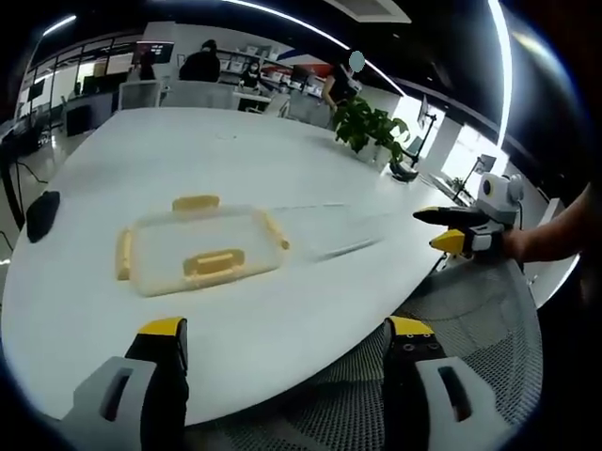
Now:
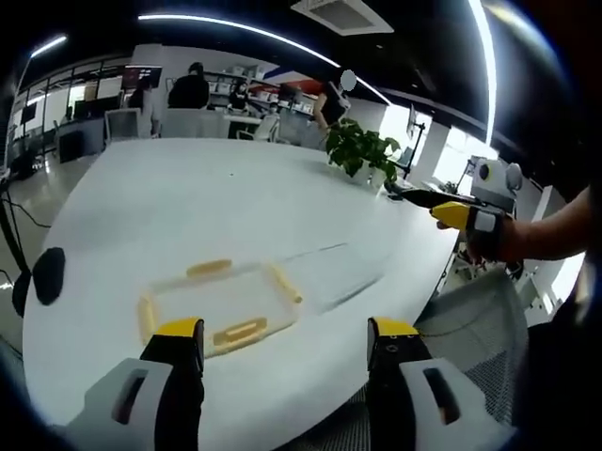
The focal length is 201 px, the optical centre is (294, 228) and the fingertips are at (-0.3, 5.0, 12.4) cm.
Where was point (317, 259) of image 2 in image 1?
[311, 214]
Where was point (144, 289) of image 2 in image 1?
[129, 224]
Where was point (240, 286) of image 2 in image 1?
[226, 226]
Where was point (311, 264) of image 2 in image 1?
[305, 217]
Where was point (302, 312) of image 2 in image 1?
[289, 258]
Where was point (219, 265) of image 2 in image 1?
[206, 202]
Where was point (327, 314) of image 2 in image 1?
[316, 265]
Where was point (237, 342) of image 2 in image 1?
[210, 276]
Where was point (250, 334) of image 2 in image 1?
[225, 268]
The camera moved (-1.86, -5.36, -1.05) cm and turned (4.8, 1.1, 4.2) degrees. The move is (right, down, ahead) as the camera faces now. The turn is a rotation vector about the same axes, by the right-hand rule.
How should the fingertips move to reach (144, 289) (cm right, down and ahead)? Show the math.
Same point in image 1: (129, 224)
Lens distortion: too large to triangulate
Depth by eye ~ 19.7 cm
Right of the camera ~ -19.5 cm
Down from the camera ~ 8.0 cm
From the fingertips = (right, down, depth) - fingertips = (-19.5, 8.0, 19.7) - (-0.3, 5.0, 12.4) = (-19.2, 3.0, 7.3) cm
Is that point where the fingertips would close? no
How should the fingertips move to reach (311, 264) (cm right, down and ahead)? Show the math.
Same point in image 1: (305, 217)
Lens distortion: small
Corrected for the turn = (305, 217) rotated by (-4.8, -1.1, -4.2) degrees = (301, 233)
Disparity in y = 233 - 264 = -31 px
Pixels from centre = 233 - 228 = 5 px
Depth = (focal length * move down - pixels from centre * move ahead) / disparity = (201 * (-5.36) - 5 * (-1.05)) / (-31) = (-1077.36 - (-5.25)) / (-31) = -1072.11 / (-31) = 34.6 cm
Right of the camera ~ 3.1 cm
Down from the camera ~ 6.3 cm
From the fingertips = (right, down, depth) - fingertips = (3.1, 6.3, 34.6) - (-0.3, 5.0, 12.4) = (3.4, 1.3, 22.2) cm
Is that point where the fingertips would close? no
